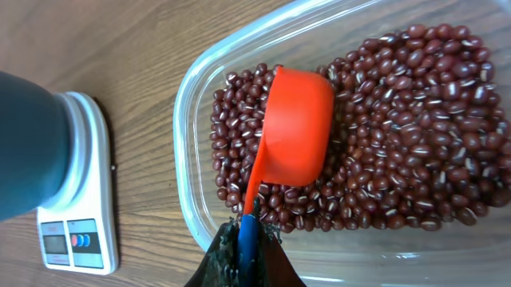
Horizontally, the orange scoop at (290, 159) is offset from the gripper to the right.
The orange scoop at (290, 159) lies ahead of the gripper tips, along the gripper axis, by 2.9 cm.
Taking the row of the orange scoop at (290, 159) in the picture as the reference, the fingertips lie below it.
